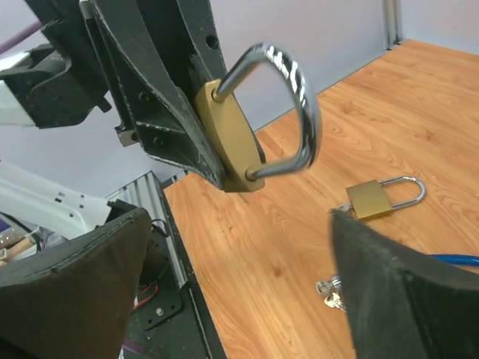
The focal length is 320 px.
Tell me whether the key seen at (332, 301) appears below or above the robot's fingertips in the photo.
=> The key seen at (332, 301) appears below the robot's fingertips in the photo.
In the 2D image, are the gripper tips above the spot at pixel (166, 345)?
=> Yes.
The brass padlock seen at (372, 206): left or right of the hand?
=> That's right.
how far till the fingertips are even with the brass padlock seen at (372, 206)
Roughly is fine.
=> Roughly 8 in ahead of the tips.
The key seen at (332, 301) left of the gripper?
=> no
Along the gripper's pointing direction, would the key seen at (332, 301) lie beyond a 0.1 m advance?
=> no
